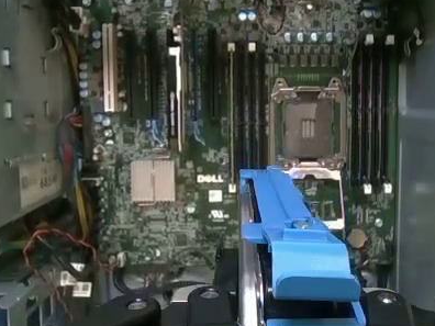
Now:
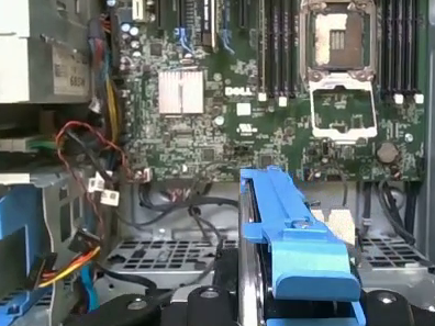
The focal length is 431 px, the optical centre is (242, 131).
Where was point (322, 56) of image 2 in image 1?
[292, 144]
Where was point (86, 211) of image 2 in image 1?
[56, 309]
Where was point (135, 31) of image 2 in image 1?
[108, 121]
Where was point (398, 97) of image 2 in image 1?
[366, 187]
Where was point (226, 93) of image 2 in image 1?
[198, 181]
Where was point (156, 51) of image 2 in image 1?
[129, 139]
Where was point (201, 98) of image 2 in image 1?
[173, 186]
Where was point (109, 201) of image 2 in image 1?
[81, 293]
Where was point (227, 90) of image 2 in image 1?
[199, 178]
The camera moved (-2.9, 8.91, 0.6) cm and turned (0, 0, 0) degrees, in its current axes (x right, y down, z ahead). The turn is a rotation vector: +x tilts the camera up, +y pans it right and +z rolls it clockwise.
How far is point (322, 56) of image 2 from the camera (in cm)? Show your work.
In image 1: (292, 144)
Lens distortion: small
Without the rotation = (292, 144) rotated by (0, 0, 0) degrees = (292, 144)
Shift in y = 144 − 56 = 88 px
Pixels from centre = 144 − 131 = 13 px
Depth = (focal length × move down − pixels from centre × move ahead) ÷ shift = (431 × 8.91 − 13 × 0.6) ÷ 88 = (3840.21 − 7.8) ÷ 88 = 3832.41 ÷ 88 = 43.6 cm
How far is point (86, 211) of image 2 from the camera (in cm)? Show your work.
In image 1: (56, 309)
Lens distortion: small
Without the rotation = (56, 309) rotated by (0, 0, 0) degrees = (56, 309)
Shift in y = 309 − 211 = 98 px
Pixels from centre = 309 − 131 = 178 px
Depth = (focal length × move down − pixels from centre × move ahead) ÷ shift = (431 × 8.91 − 178 × 0.6) ÷ 98 = (3840.21 − 106.8) ÷ 98 = 3733.41 ÷ 98 = 38.1 cm
